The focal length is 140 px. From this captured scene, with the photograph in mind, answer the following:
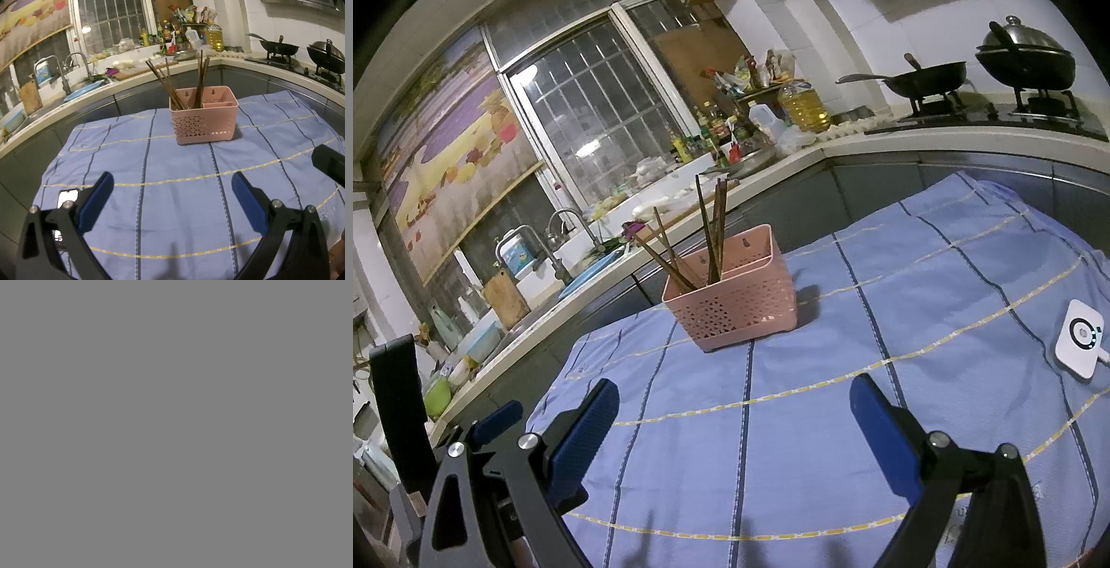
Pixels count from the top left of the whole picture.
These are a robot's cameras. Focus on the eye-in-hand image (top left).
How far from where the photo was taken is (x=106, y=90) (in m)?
0.633

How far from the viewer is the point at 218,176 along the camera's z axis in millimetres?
296

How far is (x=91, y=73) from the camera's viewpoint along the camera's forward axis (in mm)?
858

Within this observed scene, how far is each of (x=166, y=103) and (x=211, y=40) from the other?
72.6 centimetres

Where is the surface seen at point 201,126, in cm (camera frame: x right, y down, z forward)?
(7.0, -3.3, 34.5)

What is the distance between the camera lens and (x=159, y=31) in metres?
1.095

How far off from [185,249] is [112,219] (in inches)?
5.97

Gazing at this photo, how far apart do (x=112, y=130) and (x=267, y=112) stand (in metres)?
0.573

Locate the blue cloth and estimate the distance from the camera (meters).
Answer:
[182,198], 0.268 meters

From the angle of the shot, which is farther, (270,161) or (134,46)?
(134,46)

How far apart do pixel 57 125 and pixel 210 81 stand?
3.269 ft

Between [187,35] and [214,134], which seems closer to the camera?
[214,134]

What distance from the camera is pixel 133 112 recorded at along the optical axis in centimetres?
75.8

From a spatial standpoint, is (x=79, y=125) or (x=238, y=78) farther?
(x=238, y=78)

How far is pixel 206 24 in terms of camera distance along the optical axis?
0.921 m

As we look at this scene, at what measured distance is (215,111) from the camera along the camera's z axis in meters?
0.317

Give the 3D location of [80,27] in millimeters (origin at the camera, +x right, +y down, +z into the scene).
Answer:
(-817, -987, 781)

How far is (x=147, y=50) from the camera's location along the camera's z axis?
1.086m
